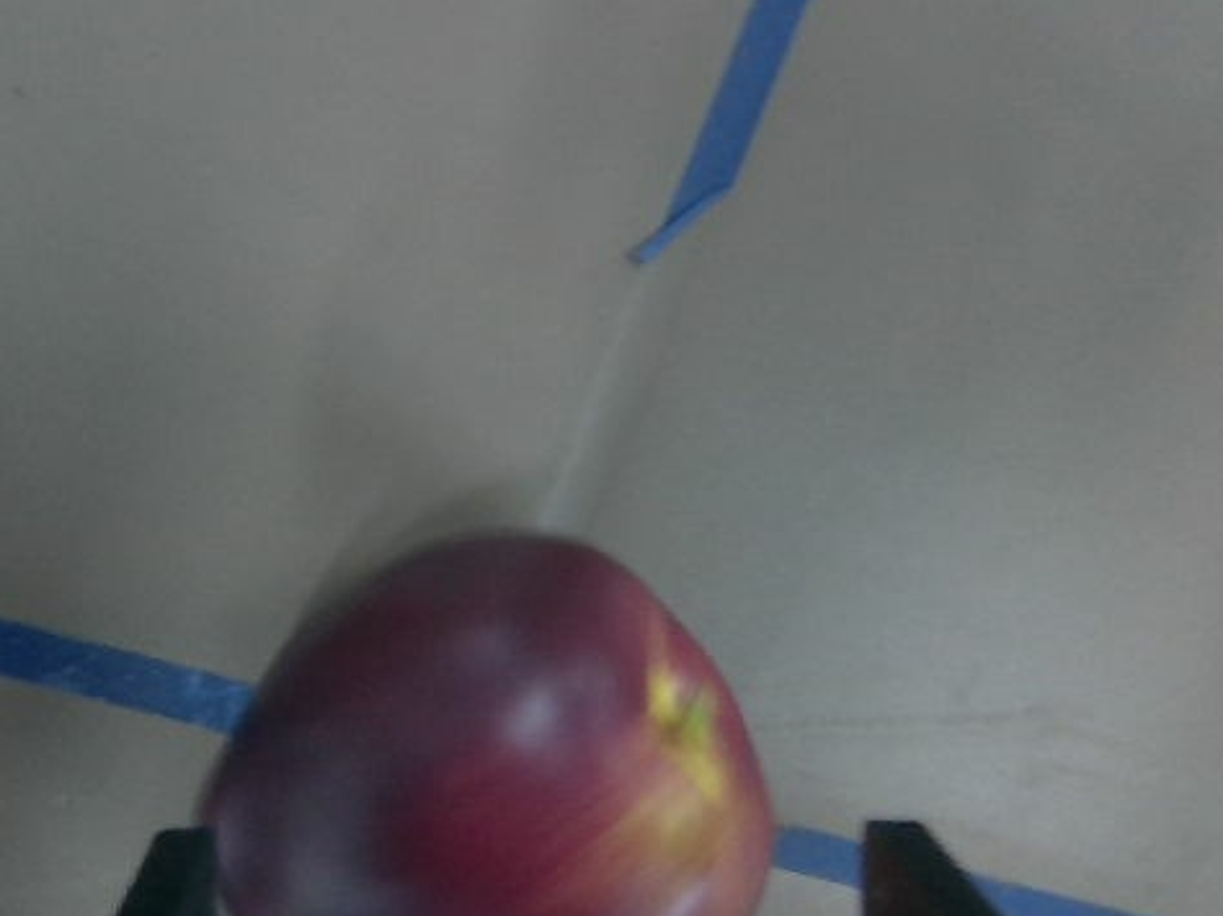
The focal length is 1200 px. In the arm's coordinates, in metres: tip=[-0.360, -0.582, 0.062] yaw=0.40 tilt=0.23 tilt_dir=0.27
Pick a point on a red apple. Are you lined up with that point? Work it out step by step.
Red apple: at (488, 803)
Going straight down, the gripper lands at: (470, 759)
Error right in the image ≈ 0.002 m
Error up in the image ≈ -0.007 m
Image right, in the arm's axes = (cos(yaw), sin(yaw)) = (cos(0.40), sin(0.40)) = (0.921, 0.389)
Image up, in the arm's axes = (-sin(yaw), cos(yaw)) = (-0.389, 0.921)
Move = error right × image right + error up × image up = 0.002 × (0.921, 0.389) + (-0.007) × (-0.389, 0.921) = (0.005, -0.006) m
Goal = tip + move = (-0.360, -0.582) + (0.005, -0.006) = (-0.355, -0.588) m
Length of the move = √(0.005² + (-0.006)²) = 0.008 m
Lined up (within 0.02 m)? 0.008 < 0.02, so yes
